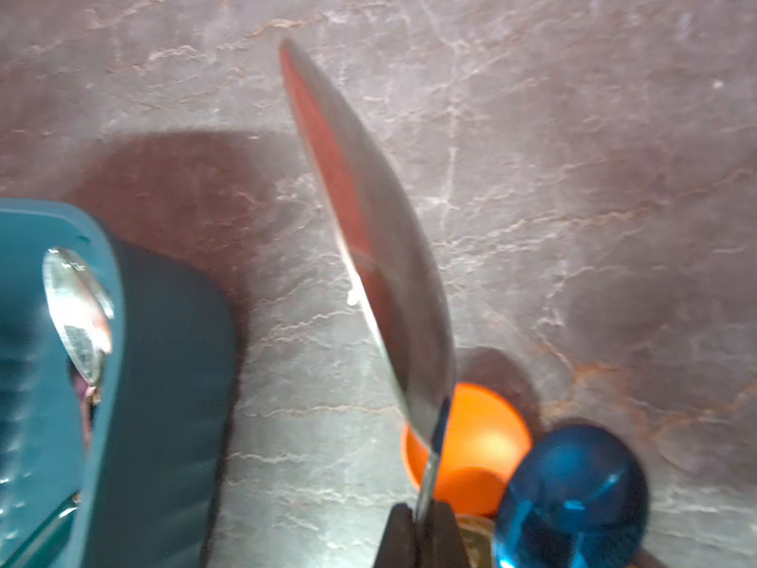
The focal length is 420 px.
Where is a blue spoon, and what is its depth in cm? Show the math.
Position in the image: (575, 508)
Edge pixels: (495, 520), (645, 530)
Apparent size = √((645 − 495)² + (530 − 520)²) = 150 px
Physical size ≈ 4.5 cm
Depth = focal length × physical size ÷ apparent size = 420 × 4.5 ÷ 150 = 12.6 cm
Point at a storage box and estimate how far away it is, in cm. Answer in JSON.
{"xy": [163, 377], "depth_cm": 14.8}
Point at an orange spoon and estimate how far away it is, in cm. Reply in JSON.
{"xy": [476, 435], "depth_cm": 15.2}
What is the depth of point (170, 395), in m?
0.152
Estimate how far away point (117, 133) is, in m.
0.256
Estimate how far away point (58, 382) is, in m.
0.238
